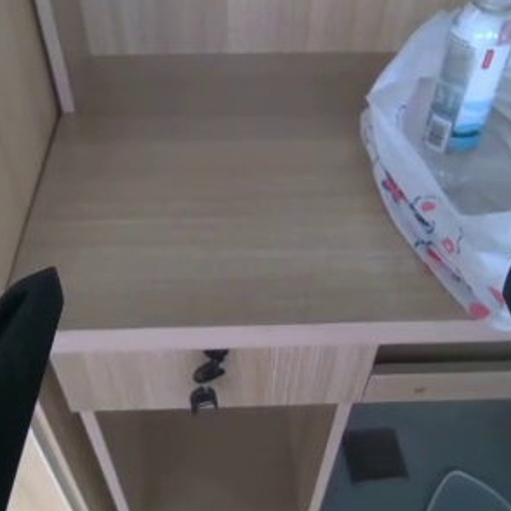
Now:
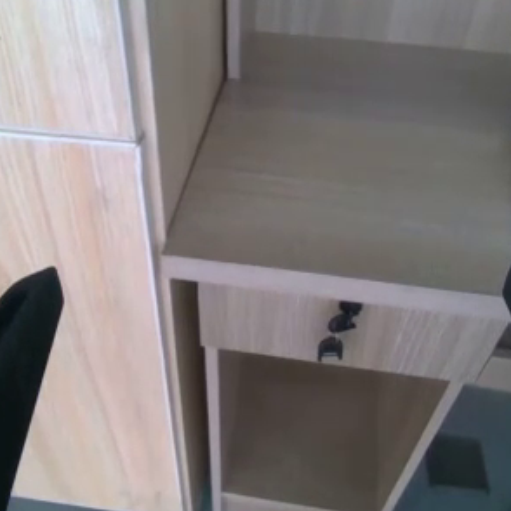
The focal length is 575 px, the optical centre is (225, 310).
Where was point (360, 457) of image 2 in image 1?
[277, 474]
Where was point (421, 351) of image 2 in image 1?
[300, 382]
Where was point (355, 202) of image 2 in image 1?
[207, 237]
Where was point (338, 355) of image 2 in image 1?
[213, 402]
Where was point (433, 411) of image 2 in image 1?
[330, 428]
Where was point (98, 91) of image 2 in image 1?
out of view
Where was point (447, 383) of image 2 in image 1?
[335, 405]
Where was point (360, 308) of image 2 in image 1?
[226, 353]
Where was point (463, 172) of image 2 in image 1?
[316, 187]
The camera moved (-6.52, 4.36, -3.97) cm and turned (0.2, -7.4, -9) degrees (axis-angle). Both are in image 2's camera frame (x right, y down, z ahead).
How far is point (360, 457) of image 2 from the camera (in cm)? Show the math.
In image 1: (277, 474)
Lens distortion: small
Without the rotation = (277, 474) rotated by (-0.2, 7.4, 9) degrees = (326, 491)
Disparity in x = 326 - 360 = -34 px
Pixels from centre = 326 - 225 = 101 px
Depth = (focal length * move right - pixels from centre * move ahead) / disparity = (575 * (-6.52) - 101 * (-3.97)) / (-34) = (-3749 - (-400.97)) / (-34) = -3348.03 / (-34) = 98.5 cm
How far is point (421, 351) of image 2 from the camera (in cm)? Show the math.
In image 1: (300, 382)
Lens distortion: small
Without the rotation = (300, 382) rotated by (-0.2, 7.4, 9) degrees = (364, 403)
Disparity in x = 364 - 421 = -57 px
Pixels from centre = 364 - 225 = 139 px
Depth = (focal length * move right - pixels from centre * move ahead) / disparity = (575 * (-6.52) - 139 * (-3.97)) / (-57) = (-3749 - (-551.83)) / (-57) = -3197.17 / (-57) = 56.1 cm
